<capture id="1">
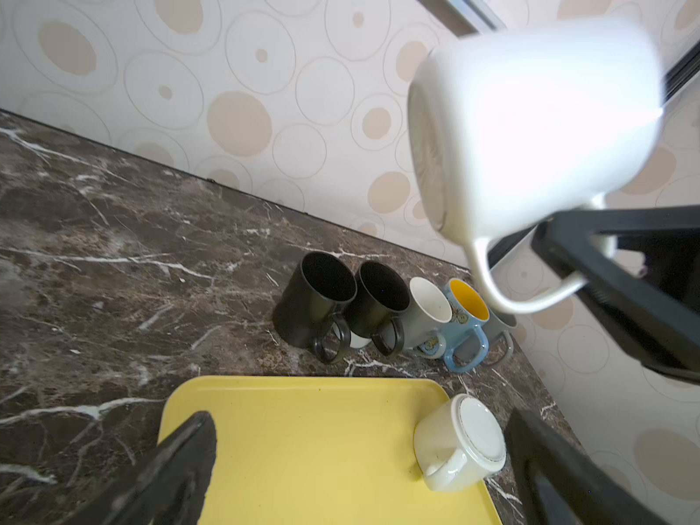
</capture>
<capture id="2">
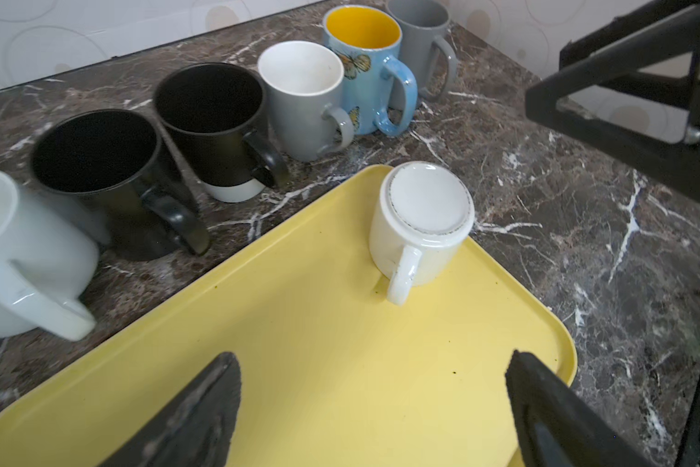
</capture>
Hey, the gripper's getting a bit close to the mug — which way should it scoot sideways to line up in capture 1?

right

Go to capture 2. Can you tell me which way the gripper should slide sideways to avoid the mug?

right

